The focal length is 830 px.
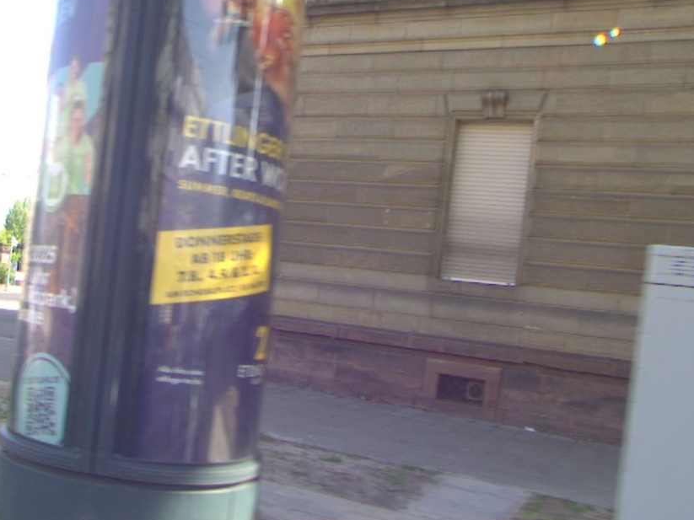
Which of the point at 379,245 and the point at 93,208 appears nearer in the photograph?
the point at 93,208

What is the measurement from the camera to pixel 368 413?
10331 mm

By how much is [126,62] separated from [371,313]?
8.29 meters

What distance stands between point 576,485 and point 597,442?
329 centimetres

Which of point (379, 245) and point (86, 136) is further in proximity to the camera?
point (379, 245)

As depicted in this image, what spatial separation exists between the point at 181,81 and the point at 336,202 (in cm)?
826

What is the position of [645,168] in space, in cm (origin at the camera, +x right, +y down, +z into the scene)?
(351, -105, 1110)

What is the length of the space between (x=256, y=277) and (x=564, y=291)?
754cm

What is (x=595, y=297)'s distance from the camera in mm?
11156

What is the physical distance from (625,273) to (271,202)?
753 cm

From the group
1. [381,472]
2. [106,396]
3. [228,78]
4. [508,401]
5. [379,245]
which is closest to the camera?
[106,396]

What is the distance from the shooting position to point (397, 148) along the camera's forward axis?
39.7 ft

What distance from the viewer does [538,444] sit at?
31.9ft

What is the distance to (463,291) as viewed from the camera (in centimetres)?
1165

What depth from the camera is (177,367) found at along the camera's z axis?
4.07m

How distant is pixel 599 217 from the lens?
11.2m

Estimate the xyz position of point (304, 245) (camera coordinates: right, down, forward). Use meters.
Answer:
(-0.64, -0.21, 12.44)

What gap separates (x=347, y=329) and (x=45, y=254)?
26.1ft

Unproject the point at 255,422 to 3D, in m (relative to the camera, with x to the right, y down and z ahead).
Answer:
(-0.50, 0.85, 4.52)

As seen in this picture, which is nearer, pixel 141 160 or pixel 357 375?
pixel 141 160

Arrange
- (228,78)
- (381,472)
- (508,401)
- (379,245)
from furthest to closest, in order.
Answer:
(379,245), (508,401), (381,472), (228,78)

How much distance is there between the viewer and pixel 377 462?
732 cm

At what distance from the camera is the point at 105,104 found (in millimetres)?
4040
